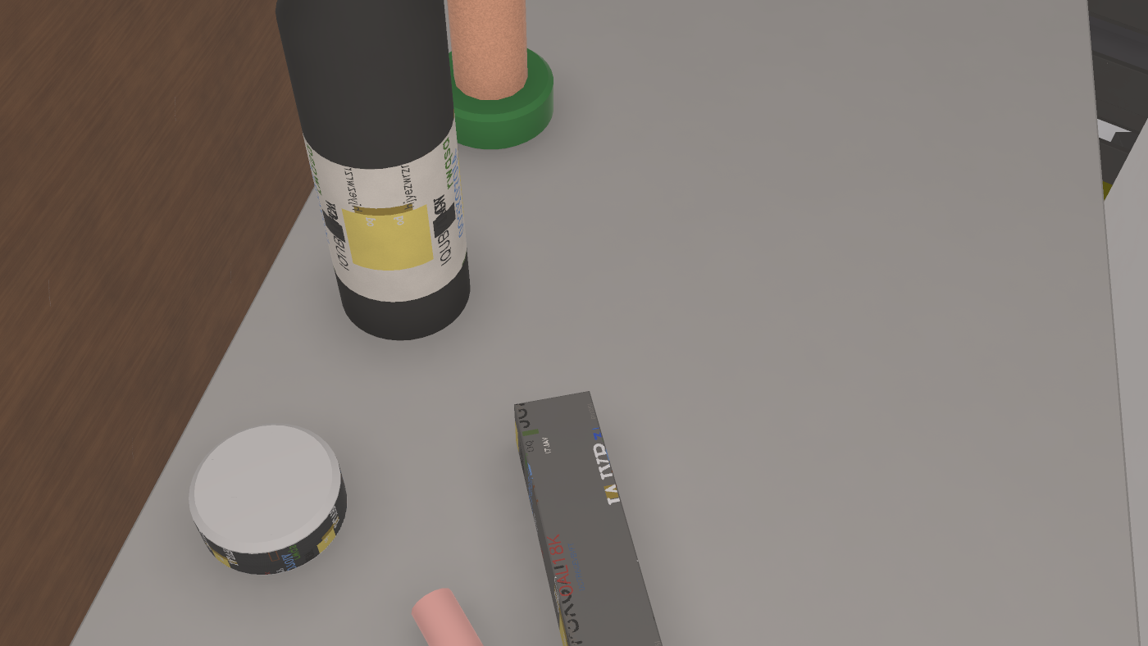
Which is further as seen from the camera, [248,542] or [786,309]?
[786,309]

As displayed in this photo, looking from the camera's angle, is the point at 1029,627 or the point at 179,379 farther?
the point at 179,379

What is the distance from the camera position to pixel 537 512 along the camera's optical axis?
643mm

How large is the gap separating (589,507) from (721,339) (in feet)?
0.591

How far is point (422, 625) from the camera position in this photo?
61.2cm

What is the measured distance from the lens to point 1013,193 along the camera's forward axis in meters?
0.850

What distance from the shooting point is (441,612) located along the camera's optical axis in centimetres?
61.0

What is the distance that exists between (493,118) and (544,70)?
65mm

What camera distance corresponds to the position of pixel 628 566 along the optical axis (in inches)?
24.06

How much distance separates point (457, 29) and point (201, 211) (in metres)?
0.542

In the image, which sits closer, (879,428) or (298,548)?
(298,548)

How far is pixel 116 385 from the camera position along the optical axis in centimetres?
113.5

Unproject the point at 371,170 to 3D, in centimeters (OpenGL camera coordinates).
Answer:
(-11.3, 8.5, -63.7)

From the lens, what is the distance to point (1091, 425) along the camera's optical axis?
2.363ft

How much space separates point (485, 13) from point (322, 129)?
219 mm

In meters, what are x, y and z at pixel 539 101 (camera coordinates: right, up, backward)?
(-0.026, 0.166, -0.859)

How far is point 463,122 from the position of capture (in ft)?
2.795

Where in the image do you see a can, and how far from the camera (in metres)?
(268, 498), 0.642 metres
